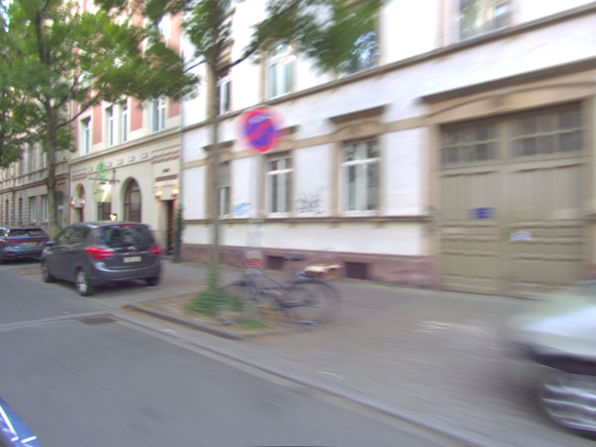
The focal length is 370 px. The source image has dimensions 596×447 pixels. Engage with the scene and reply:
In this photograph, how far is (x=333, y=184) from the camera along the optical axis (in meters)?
9.43

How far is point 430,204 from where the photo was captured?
7.81m

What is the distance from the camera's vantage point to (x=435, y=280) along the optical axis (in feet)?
25.6

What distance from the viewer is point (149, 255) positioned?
8360 mm

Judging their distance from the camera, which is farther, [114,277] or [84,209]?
[84,209]

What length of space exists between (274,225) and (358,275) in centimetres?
282

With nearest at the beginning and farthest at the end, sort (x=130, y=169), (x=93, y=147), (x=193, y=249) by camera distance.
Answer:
(x=193, y=249) → (x=130, y=169) → (x=93, y=147)

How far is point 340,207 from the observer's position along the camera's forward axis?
941 cm

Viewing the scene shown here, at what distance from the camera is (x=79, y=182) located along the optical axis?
2048cm

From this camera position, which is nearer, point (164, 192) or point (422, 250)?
point (422, 250)

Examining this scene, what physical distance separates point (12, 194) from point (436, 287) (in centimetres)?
3339

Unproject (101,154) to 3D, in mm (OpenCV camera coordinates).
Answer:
(-9768, -3339, 18328)

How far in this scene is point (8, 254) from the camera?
531 inches

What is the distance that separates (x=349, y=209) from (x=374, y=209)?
625 mm

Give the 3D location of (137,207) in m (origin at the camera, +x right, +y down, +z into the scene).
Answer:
(-7.25, -0.71, 16.74)

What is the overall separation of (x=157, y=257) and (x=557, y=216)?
8.17m

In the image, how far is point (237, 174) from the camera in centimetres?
1178

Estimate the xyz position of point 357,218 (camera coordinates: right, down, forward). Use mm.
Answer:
(1418, -107, 8863)

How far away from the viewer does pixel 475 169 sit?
24.4ft

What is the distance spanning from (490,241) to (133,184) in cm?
1554

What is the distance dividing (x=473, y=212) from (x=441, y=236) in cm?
79

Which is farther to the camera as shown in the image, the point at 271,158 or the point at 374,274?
the point at 271,158

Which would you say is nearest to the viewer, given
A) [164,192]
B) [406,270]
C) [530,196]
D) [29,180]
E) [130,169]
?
[530,196]
